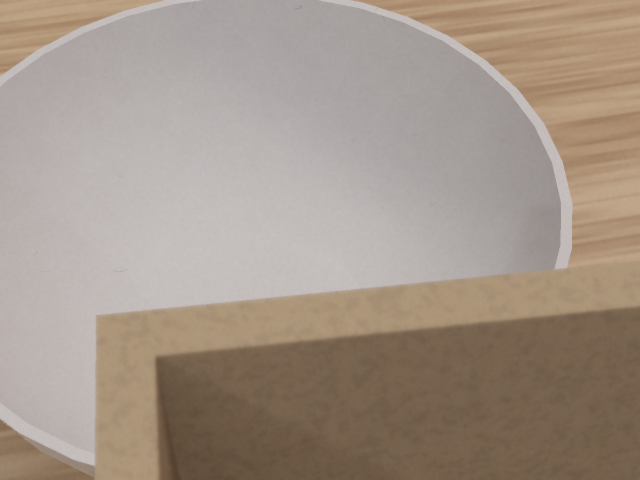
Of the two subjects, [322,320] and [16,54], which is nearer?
[322,320]

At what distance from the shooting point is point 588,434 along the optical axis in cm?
19.2

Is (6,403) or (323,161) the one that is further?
(323,161)

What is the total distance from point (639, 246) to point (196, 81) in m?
0.157

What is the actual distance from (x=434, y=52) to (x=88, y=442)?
0.157 m

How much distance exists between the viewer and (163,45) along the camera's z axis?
0.386 meters

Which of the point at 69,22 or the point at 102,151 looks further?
the point at 69,22

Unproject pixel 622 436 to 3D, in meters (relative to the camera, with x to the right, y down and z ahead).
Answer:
(0.049, 0.032, 0.193)

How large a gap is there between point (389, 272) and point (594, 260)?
0.226ft

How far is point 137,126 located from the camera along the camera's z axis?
0.391 m

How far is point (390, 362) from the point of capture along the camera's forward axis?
170 mm

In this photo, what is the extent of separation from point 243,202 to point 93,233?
5.2 centimetres

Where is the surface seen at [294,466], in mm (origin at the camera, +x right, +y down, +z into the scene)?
(-4, 36, 189)

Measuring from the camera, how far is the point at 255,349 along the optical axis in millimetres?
164

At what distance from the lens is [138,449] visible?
15.3cm

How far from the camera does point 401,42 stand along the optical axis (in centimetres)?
37.6

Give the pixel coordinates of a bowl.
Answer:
[247, 178]

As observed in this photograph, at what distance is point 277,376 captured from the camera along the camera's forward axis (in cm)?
16.9
